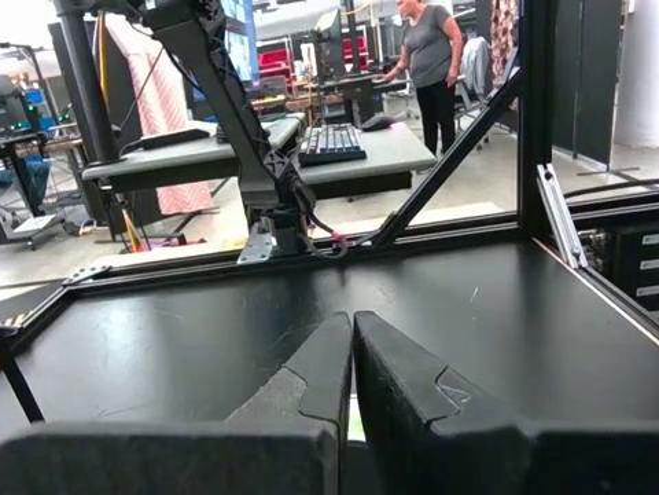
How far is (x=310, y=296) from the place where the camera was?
58.4 centimetres

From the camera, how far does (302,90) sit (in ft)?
11.398

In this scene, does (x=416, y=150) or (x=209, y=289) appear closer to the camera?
(x=209, y=289)

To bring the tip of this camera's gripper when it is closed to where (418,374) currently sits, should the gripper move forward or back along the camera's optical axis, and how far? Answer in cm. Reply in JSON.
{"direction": "back", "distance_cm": 3.7}

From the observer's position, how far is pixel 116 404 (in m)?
0.430

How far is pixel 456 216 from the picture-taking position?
0.756 metres

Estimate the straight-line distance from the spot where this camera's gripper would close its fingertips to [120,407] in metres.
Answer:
0.403

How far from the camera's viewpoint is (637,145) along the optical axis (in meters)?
3.751

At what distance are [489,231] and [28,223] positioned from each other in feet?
14.781

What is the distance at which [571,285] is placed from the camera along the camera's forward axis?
51.9 cm

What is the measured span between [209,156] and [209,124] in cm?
30.6

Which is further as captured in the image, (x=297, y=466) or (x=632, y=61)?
(x=632, y=61)

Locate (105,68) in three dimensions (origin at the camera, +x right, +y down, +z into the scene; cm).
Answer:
(-51.8, -41.3, 100.2)

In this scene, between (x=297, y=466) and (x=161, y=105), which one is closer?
(x=297, y=466)

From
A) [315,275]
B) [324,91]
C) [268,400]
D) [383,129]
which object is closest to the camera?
[268,400]

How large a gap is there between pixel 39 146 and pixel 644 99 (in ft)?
16.435

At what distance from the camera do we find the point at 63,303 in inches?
26.08

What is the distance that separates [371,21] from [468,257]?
3805mm

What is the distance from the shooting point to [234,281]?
25.96 inches

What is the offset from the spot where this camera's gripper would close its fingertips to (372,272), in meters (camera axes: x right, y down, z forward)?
(0.053, 0.015, 0.509)

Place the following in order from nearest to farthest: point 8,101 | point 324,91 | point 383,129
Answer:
point 383,129
point 324,91
point 8,101

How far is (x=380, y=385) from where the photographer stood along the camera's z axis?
0.259 ft

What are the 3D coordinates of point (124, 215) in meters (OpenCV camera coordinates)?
(-0.539, -0.085, 1.142)

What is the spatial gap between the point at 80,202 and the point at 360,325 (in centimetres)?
503.3

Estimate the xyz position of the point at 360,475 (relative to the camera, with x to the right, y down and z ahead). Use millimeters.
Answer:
(22, 164, 319)

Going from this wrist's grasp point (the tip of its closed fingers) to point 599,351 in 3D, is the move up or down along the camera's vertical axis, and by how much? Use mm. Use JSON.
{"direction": "down", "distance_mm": 74}

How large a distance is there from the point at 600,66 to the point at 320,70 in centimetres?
211.0
